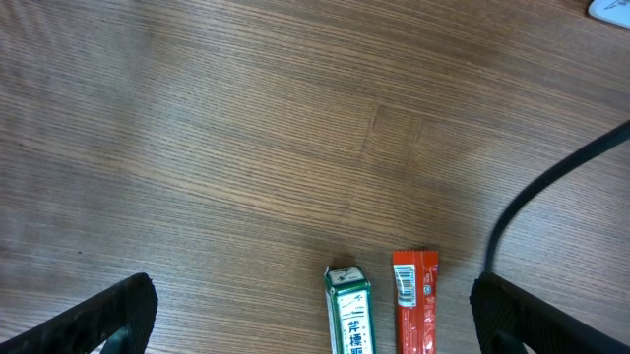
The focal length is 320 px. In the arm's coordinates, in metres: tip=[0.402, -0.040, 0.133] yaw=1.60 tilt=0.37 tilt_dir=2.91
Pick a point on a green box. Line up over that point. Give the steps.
Green box: pixel (346, 310)
Where the gripper would land: (295, 204)
Offset right in the picture ≈ 0.035 m
Offset up in the picture ≈ -0.072 m
Picture right, in the arm's axes = (cos(yaw), sin(yaw)) = (cos(1.60), sin(1.60)) = (-0.029, 1.000)
Picture up, in the arm's axes = (-sin(yaw), cos(yaw)) = (-1.000, -0.029)
Move = offset right × picture right + offset up × picture up = 0.035 × (-0.029, 1.000) + (-0.072) × (-1.000, -0.029) = (0.071, 0.037) m
New position = tip + move = (0.402, -0.040) + (0.071, 0.037) = (0.473, -0.003) m
Length of the move = √(0.071² + 0.037²) = 0.080 m
Lined up before moving (within 0.02 m)? 0.080 ≥ 0.02, so no
